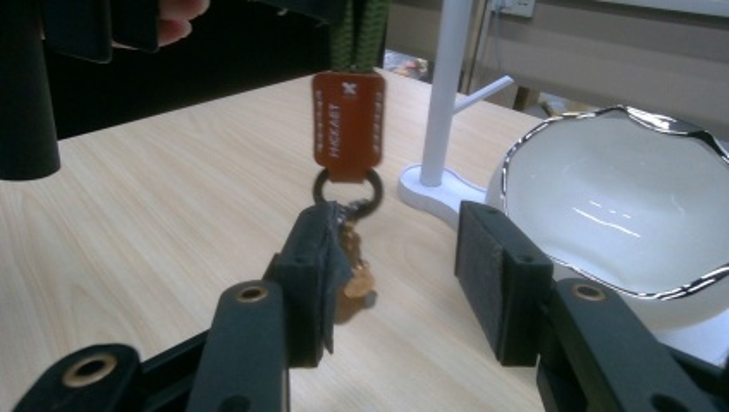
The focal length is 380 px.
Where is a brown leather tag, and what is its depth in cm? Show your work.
Location: (348, 126)
Endpoints: (345, 180), (349, 72)
Apparent size = sqrt((349 - 345)**2 + (180 - 72)**2) = 108 px
Real size ~ 3.7 cm
Depth = focal length * real size / apparent size = 380 * 3.7 / 108 = 13.0 cm
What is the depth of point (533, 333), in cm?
7.5
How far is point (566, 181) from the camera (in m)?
0.253
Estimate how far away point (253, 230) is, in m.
0.299
